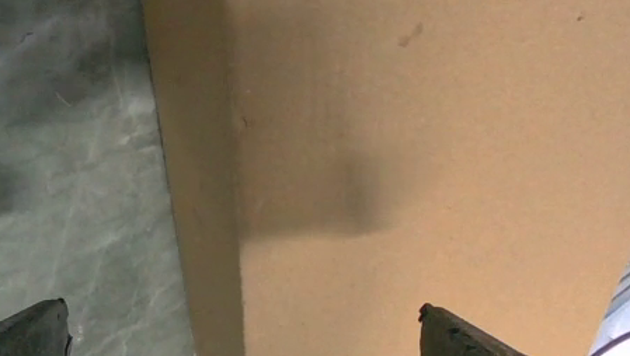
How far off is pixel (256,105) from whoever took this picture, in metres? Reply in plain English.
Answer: The depth of pixel (256,105) is 0.128 metres.
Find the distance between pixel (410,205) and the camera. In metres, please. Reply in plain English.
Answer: Pixel (410,205) has a depth from the camera of 0.170 metres.
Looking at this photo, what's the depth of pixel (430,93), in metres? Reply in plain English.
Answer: Along the camera's viewing axis, pixel (430,93) is 0.155 metres out.
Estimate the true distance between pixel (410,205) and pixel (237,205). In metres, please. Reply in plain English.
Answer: The direct distance between pixel (410,205) and pixel (237,205) works out to 0.054 metres.
